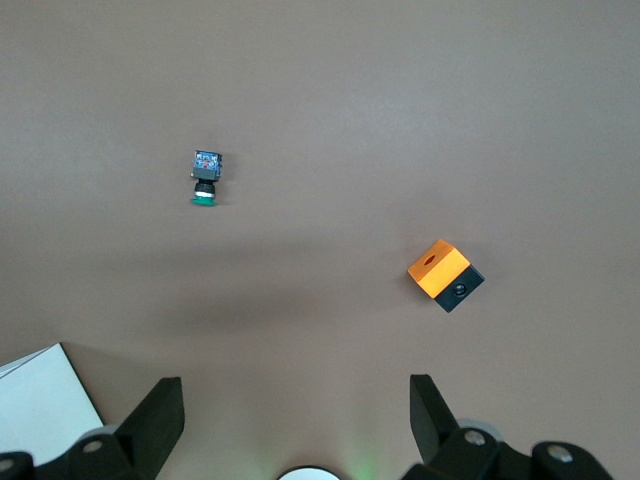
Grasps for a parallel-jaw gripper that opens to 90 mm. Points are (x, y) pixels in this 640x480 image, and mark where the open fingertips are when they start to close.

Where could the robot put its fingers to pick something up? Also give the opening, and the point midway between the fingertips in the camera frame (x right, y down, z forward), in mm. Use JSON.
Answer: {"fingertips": [[190, 174], [227, 180]], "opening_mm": 57, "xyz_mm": [-172, -97, 587]}

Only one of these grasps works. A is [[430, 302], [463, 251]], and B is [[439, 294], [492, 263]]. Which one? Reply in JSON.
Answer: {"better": "A", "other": "finger_hits_object"}

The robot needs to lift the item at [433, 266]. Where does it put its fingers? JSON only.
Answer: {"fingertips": [[418, 291], [471, 259]]}

